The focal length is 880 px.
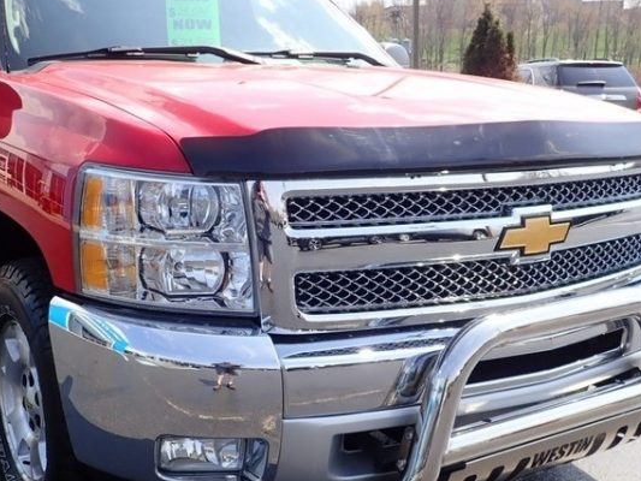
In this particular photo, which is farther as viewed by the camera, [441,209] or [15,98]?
[15,98]

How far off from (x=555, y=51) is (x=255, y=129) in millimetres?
47570

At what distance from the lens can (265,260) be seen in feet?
6.86

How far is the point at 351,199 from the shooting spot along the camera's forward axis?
2.16 m

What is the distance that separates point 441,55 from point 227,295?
1472 inches

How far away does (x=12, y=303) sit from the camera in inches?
100

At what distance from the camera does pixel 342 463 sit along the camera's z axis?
85.1 inches

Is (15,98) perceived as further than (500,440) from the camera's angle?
Yes

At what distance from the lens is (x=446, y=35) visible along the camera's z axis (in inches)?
1626

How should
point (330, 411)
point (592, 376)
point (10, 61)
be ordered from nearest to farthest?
point (330, 411)
point (592, 376)
point (10, 61)

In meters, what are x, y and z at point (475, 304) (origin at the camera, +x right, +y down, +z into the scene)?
(0.41, 0.17, 2.34)

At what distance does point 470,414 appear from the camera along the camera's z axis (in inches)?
88.8

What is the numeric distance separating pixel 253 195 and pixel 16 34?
1639 mm

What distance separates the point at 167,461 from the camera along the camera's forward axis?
214 centimetres

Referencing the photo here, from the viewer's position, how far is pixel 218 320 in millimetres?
2118

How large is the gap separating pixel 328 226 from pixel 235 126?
33 cm

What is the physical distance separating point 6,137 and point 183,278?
965 mm

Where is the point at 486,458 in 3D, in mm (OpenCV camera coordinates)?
(414, 546, 2212)

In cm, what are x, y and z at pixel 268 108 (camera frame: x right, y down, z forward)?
(-14, -34, 232)

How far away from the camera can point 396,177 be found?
2.19 m

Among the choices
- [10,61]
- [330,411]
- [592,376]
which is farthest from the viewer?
[10,61]

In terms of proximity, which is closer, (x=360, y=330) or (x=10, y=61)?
(x=360, y=330)

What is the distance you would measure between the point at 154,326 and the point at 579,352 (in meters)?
1.26
